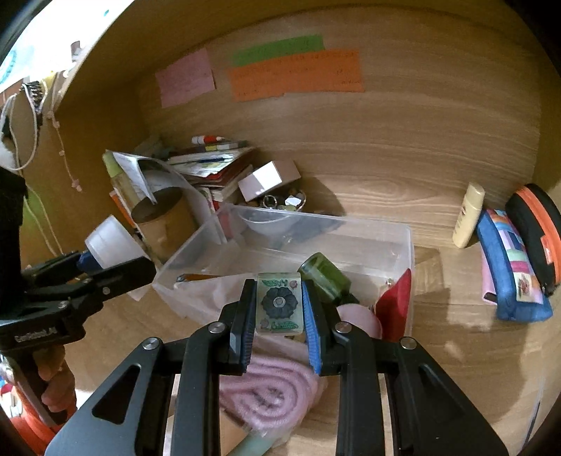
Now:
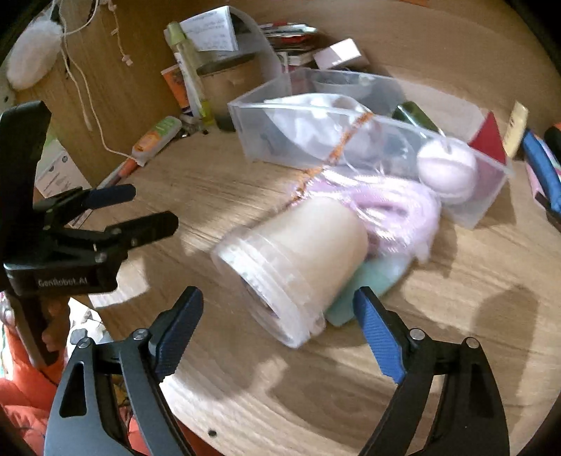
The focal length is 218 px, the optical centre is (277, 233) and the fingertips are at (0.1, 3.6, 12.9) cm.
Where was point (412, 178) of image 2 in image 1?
[302, 361]
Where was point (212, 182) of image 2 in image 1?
[156, 334]
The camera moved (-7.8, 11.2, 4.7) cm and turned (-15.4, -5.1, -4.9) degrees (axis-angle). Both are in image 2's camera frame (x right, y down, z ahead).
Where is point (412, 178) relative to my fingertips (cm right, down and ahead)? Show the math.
Match in image 1: (302, 361)
Lens distortion: too large to triangulate
Estimated depth ~ 14.7 cm
Right of the camera ~ 11.0 cm
Down from the camera ~ -4.5 cm
From the fingertips = (right, down, depth) - fingertips = (11.0, -4.5, 14.7) - (0.1, 3.6, 12.9) = (10.9, -8.1, 1.8) cm
Between the fingers? no
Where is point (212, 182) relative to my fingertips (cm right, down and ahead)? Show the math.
Match in image 1: (156, 334)
Lens distortion: too large to triangulate
Estimated depth ~ 23.6 cm
Right of the camera ~ -7.4 cm
Down from the camera ~ -5.9 cm
From the fingertips = (right, down, depth) - fingertips = (-7.4, -5.9, 23.6) - (0.1, 3.6, 12.9) = (-7.5, -9.5, 10.7) cm
Between the fingers? no
